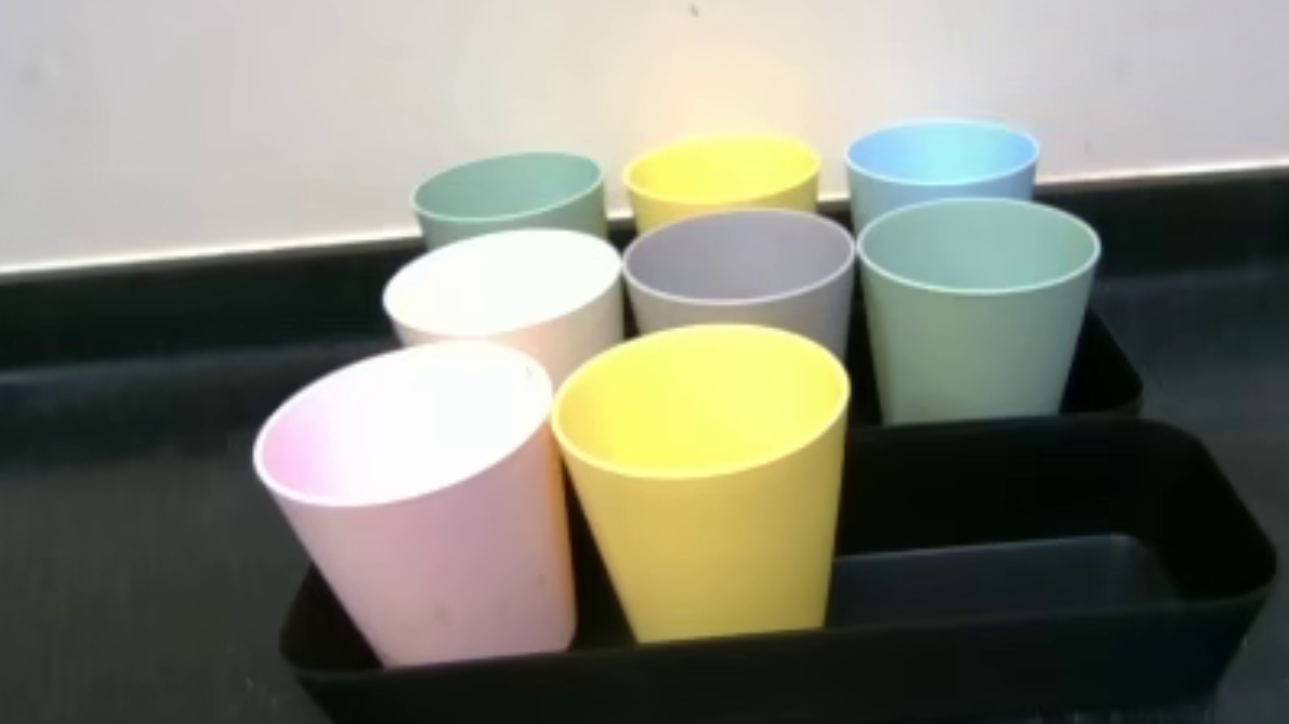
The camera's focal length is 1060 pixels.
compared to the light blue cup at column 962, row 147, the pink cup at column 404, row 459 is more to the left in this shot.
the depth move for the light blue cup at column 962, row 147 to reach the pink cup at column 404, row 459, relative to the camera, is closer
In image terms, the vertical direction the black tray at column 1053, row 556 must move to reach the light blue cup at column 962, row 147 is up.
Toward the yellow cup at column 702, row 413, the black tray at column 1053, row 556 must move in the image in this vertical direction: up.
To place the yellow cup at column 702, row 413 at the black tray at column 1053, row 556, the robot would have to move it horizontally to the right in the image.
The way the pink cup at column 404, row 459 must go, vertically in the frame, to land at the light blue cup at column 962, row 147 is up.
